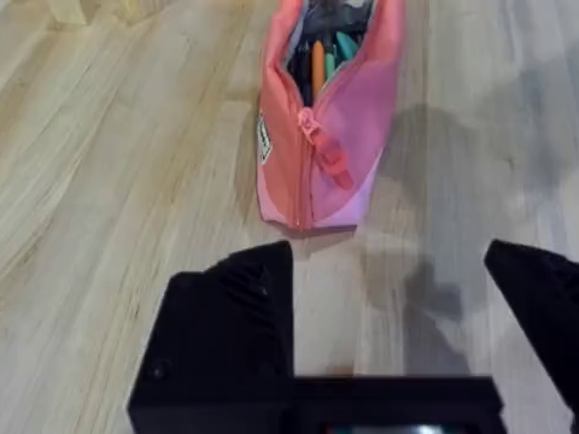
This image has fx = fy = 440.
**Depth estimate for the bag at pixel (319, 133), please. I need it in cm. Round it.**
26 cm

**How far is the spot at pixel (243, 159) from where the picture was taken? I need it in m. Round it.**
0.36 m

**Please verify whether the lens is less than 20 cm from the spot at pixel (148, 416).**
Yes

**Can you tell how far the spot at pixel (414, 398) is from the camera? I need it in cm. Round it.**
9 cm

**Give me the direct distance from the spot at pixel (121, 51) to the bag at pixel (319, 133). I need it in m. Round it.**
0.25 m

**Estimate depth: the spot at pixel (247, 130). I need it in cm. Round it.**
37 cm

